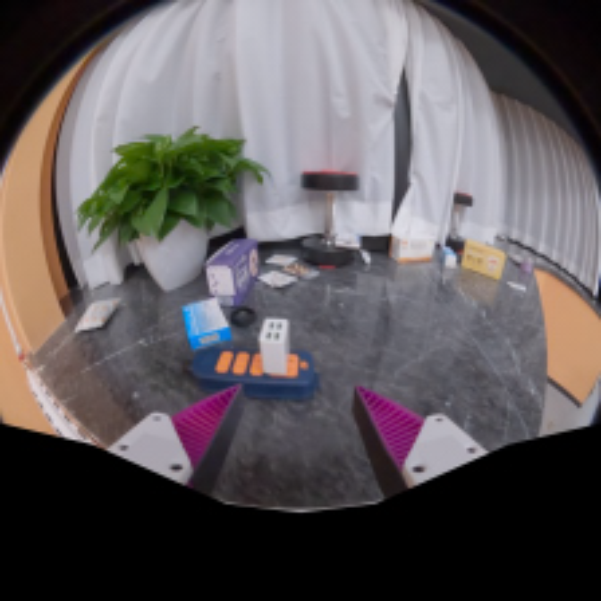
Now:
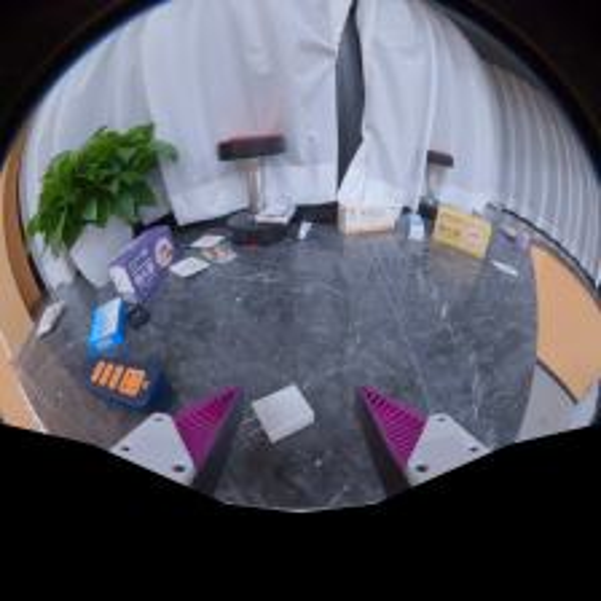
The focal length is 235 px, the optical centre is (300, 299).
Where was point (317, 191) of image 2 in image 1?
[376, 225]
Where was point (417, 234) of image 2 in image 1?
[450, 263]
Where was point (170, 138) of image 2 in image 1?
[256, 158]
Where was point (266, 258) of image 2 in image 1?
[346, 277]
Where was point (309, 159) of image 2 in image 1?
[371, 197]
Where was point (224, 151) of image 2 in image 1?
[307, 181]
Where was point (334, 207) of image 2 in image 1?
[387, 239]
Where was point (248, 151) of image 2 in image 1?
[335, 185]
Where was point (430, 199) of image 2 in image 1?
[453, 234]
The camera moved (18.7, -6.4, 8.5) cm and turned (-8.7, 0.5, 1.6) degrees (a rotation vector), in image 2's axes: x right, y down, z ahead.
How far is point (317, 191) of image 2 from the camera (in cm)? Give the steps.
Same point in image 1: (376, 225)
Lens distortion: too large to triangulate
Estimated depth: about 58.4 cm
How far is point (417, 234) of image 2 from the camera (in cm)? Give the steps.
Same point in image 1: (450, 263)
Lens distortion: too large to triangulate
Estimated depth: about 58.0 cm
